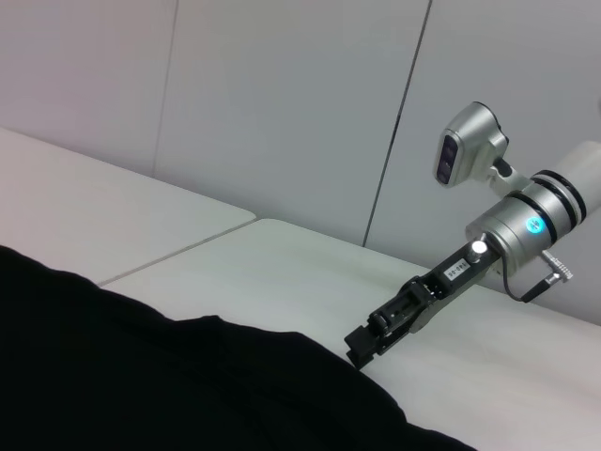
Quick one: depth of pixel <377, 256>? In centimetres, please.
83.2 centimeters
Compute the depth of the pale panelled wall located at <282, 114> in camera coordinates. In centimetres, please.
89.3 centimeters
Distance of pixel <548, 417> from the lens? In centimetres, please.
50.0 centimeters
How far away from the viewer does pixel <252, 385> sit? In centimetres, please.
41.9 centimeters
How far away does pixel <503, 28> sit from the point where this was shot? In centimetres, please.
77.7 centimeters
